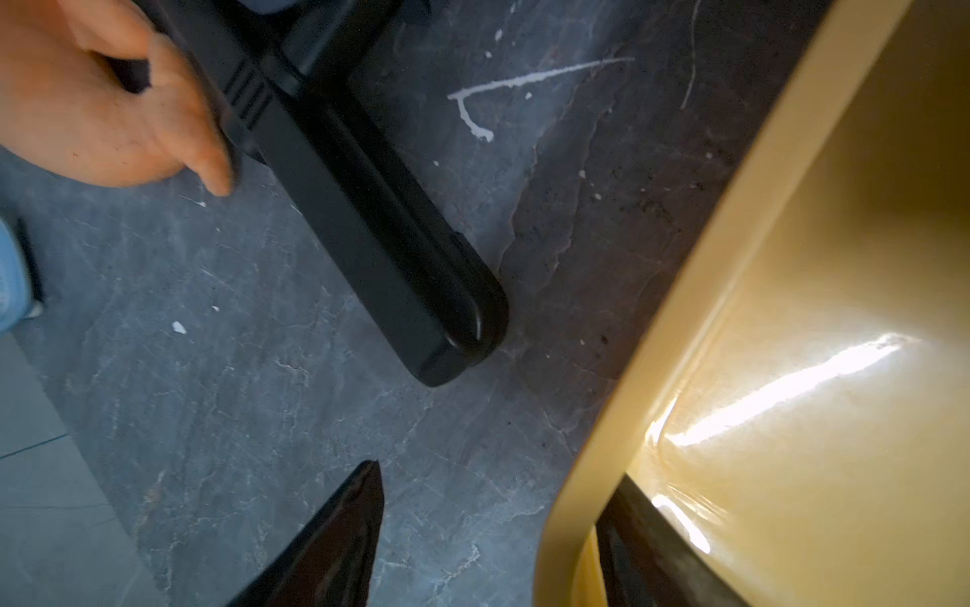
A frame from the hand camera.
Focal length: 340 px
- the orange toy whale left or right of hand: Left.
- Image vertical correction to aim the jaws at the orange toy whale: Up.
- gripper approach offset of the orange toy whale: 9.9 cm.
